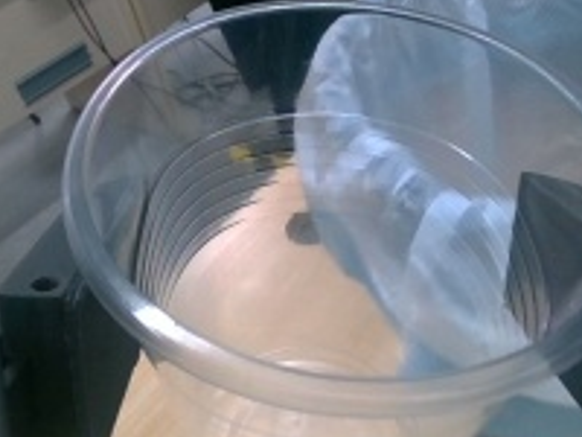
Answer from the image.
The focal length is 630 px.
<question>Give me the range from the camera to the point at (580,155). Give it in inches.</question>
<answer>3.7</answer>
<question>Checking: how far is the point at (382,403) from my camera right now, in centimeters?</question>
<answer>6.2</answer>
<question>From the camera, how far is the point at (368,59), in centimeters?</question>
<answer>13.4</answer>
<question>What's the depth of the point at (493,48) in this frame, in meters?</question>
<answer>0.112</answer>
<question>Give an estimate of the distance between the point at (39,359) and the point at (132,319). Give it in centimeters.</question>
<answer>1.5</answer>
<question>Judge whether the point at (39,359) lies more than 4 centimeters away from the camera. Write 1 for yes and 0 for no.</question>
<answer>1</answer>
